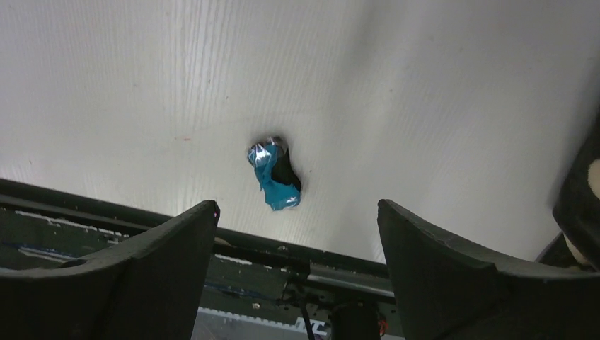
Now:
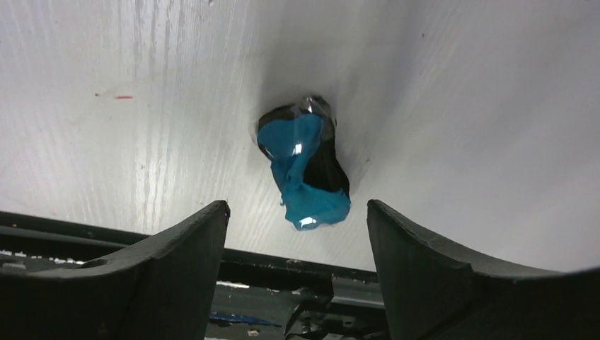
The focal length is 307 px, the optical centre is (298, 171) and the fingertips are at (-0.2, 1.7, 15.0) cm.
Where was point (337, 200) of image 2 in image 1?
[291, 190]
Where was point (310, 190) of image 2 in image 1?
[275, 184]
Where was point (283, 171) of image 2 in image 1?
[260, 173]
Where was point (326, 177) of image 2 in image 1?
[284, 176]
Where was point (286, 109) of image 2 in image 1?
[260, 142]
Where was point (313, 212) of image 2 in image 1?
[279, 198]
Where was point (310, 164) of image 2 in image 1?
[273, 169]
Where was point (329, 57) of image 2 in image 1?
[280, 119]
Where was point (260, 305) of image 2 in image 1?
[260, 281]
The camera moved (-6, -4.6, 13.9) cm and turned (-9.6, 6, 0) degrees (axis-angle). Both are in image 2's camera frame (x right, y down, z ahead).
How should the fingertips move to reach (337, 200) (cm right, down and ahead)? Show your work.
In image 1: (291, 190)
Lens distortion: small
With the camera's turn undone = (291, 190) rotated by (9.6, -6, 0) degrees = (258, 138)
Shift in x = 258 - 337 = -79 px
Pixels from centre = 258 - 298 = -40 px
Depth = (focal length × move right - pixels from centre × move ahead) / shift = (307 × (-6) - (-40) × 13.9) / (-79) = (-1842 - (-556)) / (-79) = -1286 / (-79) = 16.3 cm
Right of the camera = (x - centre x) × depth / focal length = (337 - 298) × 16.3 / 307 = 2.1 cm
Down from the camera = (y - centre y) × depth / focal length = (200 - 171) × 16.3 / 307 = 1.5 cm
Offset = (right, down, depth) - fingertips = (2.1, 1.5, 16.3) - (-0.2, 1.7, 15.0) = (2.3, -0.2, 1.3) cm
Between the fingers? maybe
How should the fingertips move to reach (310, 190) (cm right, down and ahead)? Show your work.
In image 1: (275, 184)
Lens distortion: small
With the camera's turn undone = (275, 184) rotated by (9.6, -6, 0) degrees = (242, 132)
Shift in x = 242 - 310 = -68 px
Pixels from centre = 242 - 298 = -56 px
Depth = (focal length × move right - pixels from centre × move ahead) / shift = (307 × (-6) - (-56) × 13.9) / (-68) = (-1842 - (-778.4)) / (-68) = -1063.6 / (-68) = 15.6 cm
Right of the camera = (x - centre x) × depth / focal length = (310 - 298) × 15.6 / 307 = 0.6 cm
Down from the camera = (y - centre y) × depth / focal length = (190 - 171) × 15.6 / 307 = 1.0 cm
Offset = (right, down, depth) - fingertips = (0.6, 1.0, 15.6) - (-0.2, 1.7, 15.0) = (0.8, -0.7, 0.6) cm
Between the fingers? maybe
